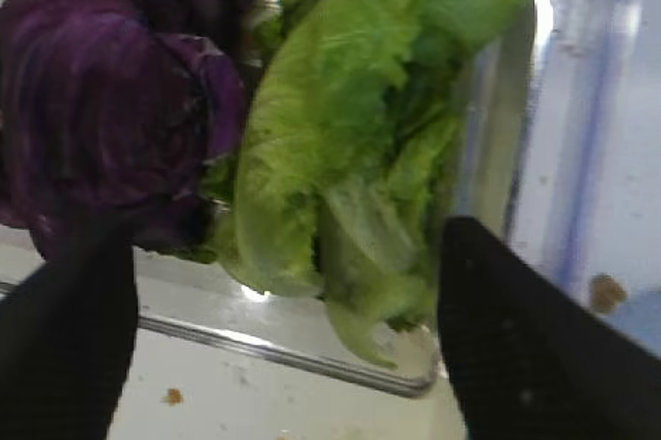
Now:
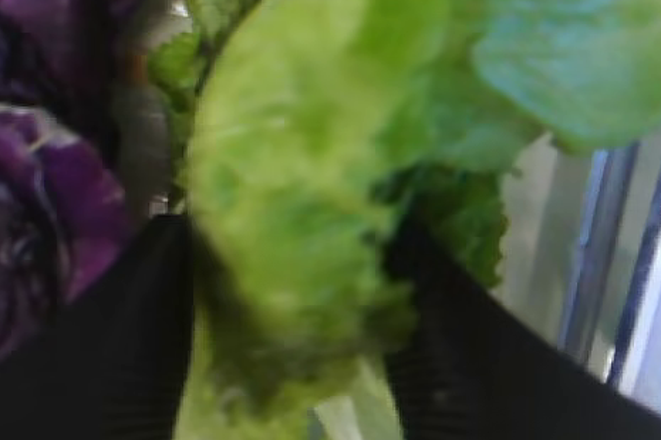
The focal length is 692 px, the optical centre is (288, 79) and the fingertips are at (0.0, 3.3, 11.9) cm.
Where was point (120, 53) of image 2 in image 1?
[239, 25]
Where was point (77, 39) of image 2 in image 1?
[221, 11]
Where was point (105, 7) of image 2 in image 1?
out of view
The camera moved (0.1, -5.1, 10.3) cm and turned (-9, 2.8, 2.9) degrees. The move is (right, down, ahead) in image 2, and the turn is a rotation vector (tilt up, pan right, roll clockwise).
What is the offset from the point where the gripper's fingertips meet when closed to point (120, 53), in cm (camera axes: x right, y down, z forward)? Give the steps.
In image 1: (239, 25)
Lens distortion: small
Without the rotation = (239, 25) rotated by (9, -2.8, -2.9) degrees = (198, -84)
Disparity in y = -84 - 53 = -137 px
Pixels from centre = -84 - 79 = -163 px
Depth = (focal length · move down - pixels from centre · move ahead) / disparity = (692 · (-5.1) - (-163) · 10.3) / (-137) = (-3529.2 - (-1678.9)) / (-137) = -1850.3 / (-137) = 13.5 cm
Right of the camera = (x - centre x) · depth / focal length = (120 - 288) · 13.5 / 692 = -3.3 cm
Down from the camera = (y - centre y) · depth / focal length = (53 - 79) · 13.5 / 692 = -0.5 cm
From the fingertips = (right, down, depth) - fingertips = (-3.3, -0.5, 13.5) - (0.0, 3.3, 11.9) = (-3.3, -3.8, 1.6) cm
Between the fingers? no
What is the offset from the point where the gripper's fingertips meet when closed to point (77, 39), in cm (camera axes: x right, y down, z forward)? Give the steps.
In image 1: (221, 11)
Lens distortion: small
Without the rotation = (221, 11) rotated by (9, -2.8, -2.9) degrees = (178, -98)
Disparity in y = -98 - 39 = -137 px
Pixels from centre = -98 - 79 = -177 px
Depth = (focal length · move down - pixels from centre · move ahead) / disparity = (692 · (-5.1) - (-177) · 10.3) / (-137) = (-3529.2 - (-1823.1)) / (-137) = -1706.1 / (-137) = 12.5 cm
Right of the camera = (x - centre x) · depth / focal length = (77 - 288) · 12.5 / 692 = -3.8 cm
Down from the camera = (y - centre y) · depth / focal length = (39 - 79) · 12.5 / 692 = -0.7 cm
From the fingertips = (right, down, depth) - fingertips = (-3.8, -0.7, 12.5) - (0.0, 3.3, 11.9) = (-3.8, -4.0, 0.6) cm
Between the fingers? no
